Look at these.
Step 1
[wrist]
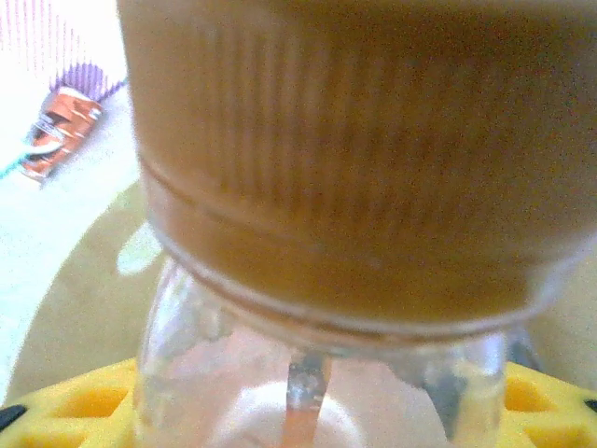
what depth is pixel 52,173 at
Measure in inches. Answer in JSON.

{"result_in": 22.1}

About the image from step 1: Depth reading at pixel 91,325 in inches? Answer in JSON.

{"result_in": 7.3}

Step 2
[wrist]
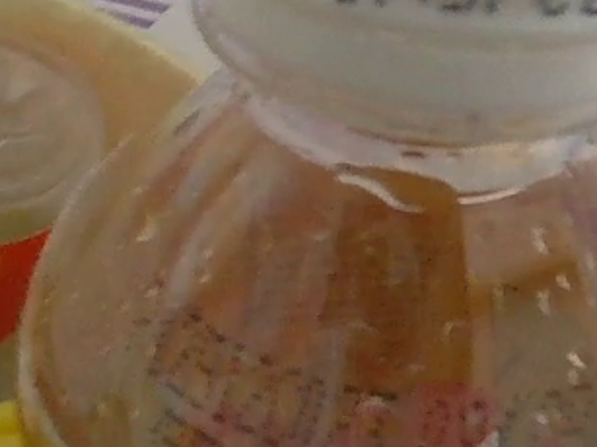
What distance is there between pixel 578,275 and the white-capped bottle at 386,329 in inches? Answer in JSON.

{"result_in": 0.7}

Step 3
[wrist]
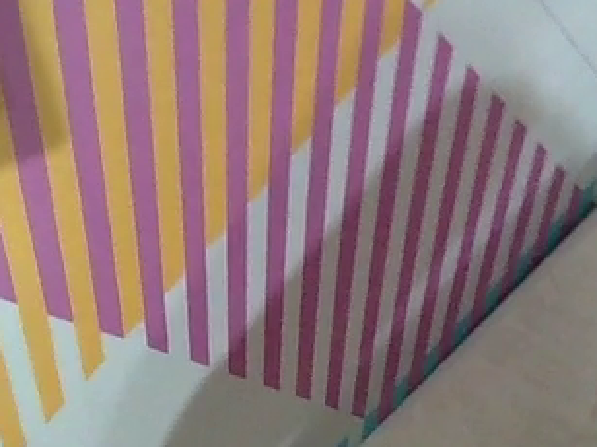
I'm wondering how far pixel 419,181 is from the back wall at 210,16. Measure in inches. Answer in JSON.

{"result_in": 2.6}

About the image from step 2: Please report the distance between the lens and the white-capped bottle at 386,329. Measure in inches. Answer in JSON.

{"result_in": 2.4}

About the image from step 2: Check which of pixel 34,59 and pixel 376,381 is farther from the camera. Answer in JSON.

{"result": "pixel 34,59"}

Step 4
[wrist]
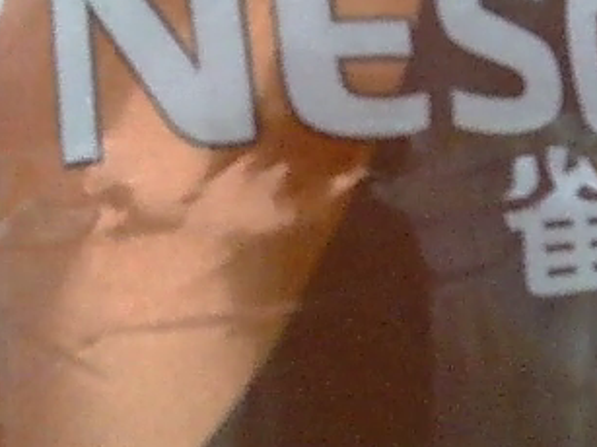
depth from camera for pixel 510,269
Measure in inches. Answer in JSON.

{"result_in": 2.2}

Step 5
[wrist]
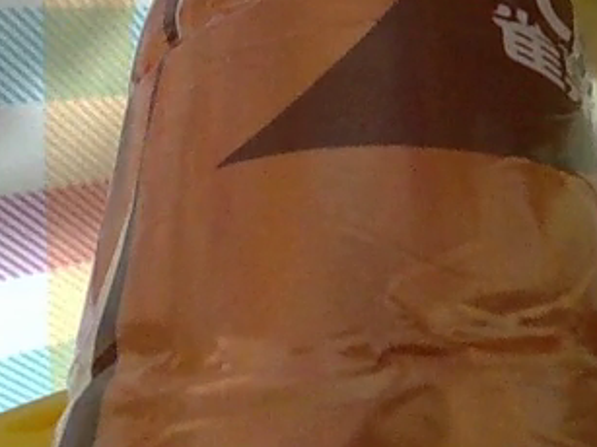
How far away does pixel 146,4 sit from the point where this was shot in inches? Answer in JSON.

{"result_in": 28.6}

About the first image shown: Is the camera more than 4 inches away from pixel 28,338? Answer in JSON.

{"result": true}

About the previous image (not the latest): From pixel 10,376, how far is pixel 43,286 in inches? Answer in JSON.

{"result_in": 0.3}

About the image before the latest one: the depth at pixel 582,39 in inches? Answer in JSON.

{"result_in": 2.4}

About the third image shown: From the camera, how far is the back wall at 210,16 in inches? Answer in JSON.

{"result_in": 4.7}

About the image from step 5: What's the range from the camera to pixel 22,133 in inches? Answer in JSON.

{"result_in": 28.0}

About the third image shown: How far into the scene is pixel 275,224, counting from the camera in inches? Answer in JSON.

{"result_in": 6.1}

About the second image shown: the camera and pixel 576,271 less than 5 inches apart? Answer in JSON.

{"result": true}

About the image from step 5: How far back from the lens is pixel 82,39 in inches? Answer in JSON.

{"result_in": 27.8}

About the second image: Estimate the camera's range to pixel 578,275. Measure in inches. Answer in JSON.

{"result_in": 2.5}

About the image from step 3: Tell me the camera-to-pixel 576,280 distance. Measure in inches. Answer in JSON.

{"result_in": 7.3}

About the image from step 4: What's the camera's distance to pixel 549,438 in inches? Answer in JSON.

{"result_in": 2.2}

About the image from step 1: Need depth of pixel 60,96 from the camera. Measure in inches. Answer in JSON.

{"result_in": 20.5}

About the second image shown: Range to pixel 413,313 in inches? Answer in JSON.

{"result_in": 2.4}

